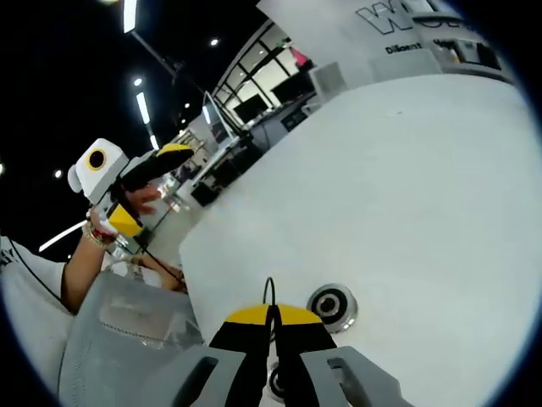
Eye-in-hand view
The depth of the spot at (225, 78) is 132 inches.
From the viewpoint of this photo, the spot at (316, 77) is 46 inches away.
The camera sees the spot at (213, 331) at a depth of 8 inches.
